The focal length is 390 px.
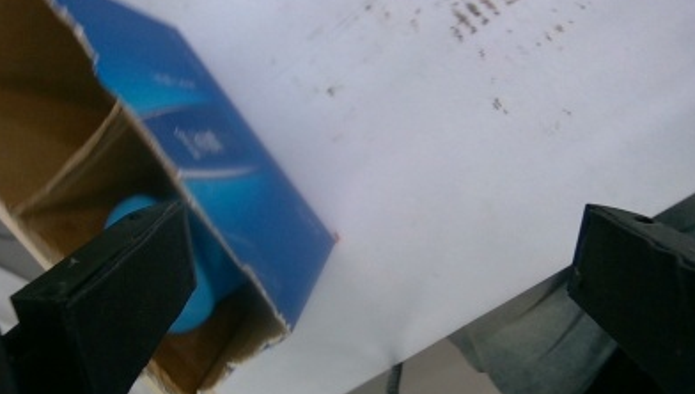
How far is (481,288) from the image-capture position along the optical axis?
1.208ft

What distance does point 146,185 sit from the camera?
331 mm

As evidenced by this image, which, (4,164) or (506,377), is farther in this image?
(506,377)

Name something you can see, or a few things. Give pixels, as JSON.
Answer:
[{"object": "light blue ball", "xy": [201, 300]}]

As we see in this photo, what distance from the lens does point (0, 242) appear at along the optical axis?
0.407m

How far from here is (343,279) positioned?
38.0 centimetres

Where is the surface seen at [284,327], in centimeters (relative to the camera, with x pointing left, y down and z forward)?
(3.5, 7.3, 21.4)

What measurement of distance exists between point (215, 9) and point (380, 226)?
0.803ft

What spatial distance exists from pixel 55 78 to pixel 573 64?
1.349 feet

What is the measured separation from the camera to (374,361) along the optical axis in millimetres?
395

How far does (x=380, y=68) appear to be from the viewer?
1.103 ft

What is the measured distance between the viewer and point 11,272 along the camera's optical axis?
41.4cm

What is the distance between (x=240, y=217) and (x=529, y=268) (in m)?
0.272

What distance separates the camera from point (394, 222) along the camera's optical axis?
1.191 ft

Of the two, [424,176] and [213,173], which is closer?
[213,173]

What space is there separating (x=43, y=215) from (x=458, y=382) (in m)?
1.096

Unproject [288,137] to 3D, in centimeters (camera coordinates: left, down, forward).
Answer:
(5.5, -5.5, 35.6)

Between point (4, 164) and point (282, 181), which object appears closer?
point (4, 164)
